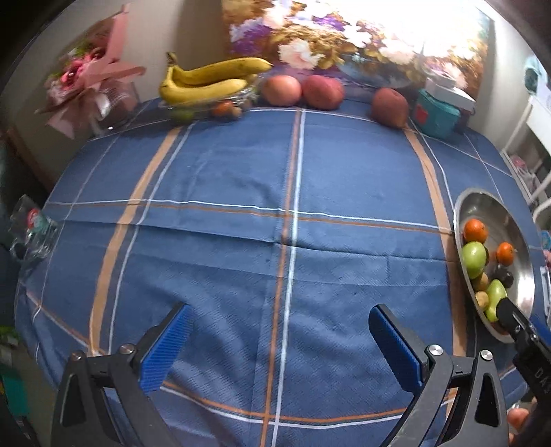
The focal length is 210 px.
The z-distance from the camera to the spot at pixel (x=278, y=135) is 290 millimeters.
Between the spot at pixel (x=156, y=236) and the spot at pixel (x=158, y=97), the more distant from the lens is the spot at pixel (x=158, y=97).
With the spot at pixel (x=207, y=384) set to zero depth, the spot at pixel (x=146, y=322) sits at 26 millimeters.
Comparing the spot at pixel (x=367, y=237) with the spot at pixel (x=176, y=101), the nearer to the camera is the spot at pixel (x=367, y=237).
